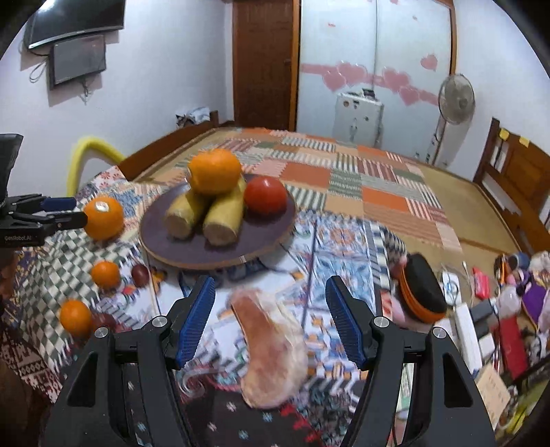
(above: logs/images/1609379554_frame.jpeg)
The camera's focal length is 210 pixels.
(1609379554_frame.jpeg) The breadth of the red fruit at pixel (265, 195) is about 2.0 in.
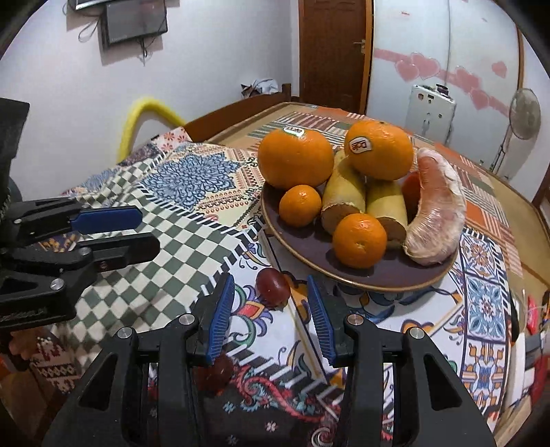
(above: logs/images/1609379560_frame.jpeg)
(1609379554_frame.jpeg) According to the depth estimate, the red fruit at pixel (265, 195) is 9.4 in from the camera.
